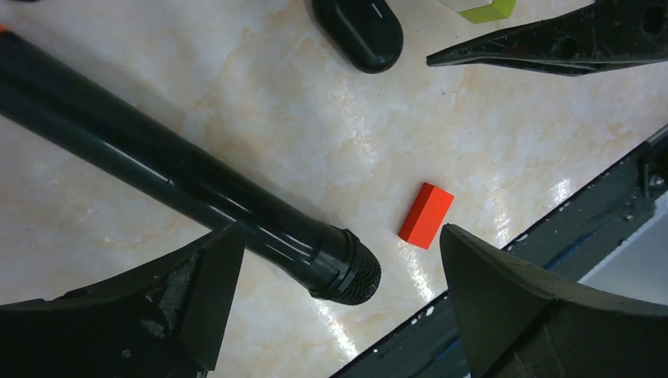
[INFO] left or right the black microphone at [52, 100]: left
